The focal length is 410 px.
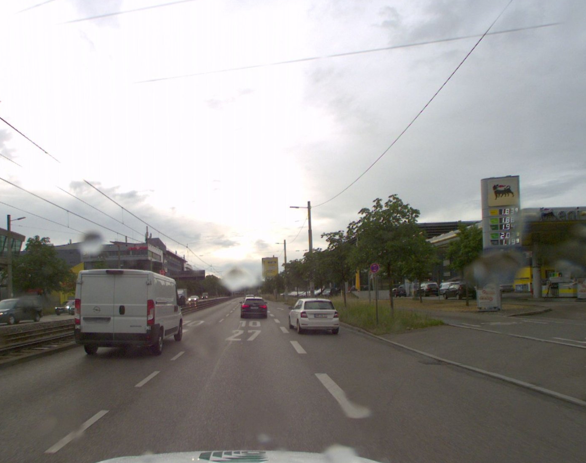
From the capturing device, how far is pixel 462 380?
25.6ft

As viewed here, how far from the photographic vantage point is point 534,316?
19.7m

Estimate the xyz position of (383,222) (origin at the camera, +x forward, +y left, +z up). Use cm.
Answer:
(1988, -394, 29)

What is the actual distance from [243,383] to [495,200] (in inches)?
819

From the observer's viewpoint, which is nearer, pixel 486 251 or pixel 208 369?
pixel 208 369

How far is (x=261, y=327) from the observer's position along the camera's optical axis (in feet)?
62.7

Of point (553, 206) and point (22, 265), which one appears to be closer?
point (553, 206)

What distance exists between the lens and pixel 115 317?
8.75 metres

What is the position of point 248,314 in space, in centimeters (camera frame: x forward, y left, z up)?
(2562, 295, -524)

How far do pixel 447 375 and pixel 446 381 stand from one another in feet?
2.64

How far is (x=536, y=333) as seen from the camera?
1355 centimetres

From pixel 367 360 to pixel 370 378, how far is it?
7.50 ft

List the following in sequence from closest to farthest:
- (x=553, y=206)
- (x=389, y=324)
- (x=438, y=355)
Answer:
(x=438, y=355) → (x=389, y=324) → (x=553, y=206)

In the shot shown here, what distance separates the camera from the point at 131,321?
8.77 metres

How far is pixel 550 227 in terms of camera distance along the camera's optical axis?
33.3 m

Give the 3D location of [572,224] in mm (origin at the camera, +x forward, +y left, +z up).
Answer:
(32988, -19267, 94)

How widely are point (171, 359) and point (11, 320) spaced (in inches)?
846

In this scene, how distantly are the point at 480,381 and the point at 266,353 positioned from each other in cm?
521

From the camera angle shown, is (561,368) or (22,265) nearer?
(561,368)

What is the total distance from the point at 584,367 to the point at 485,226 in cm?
1626

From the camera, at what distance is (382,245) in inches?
736

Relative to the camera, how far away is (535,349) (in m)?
10.9

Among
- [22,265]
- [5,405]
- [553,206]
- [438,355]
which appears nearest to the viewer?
[5,405]
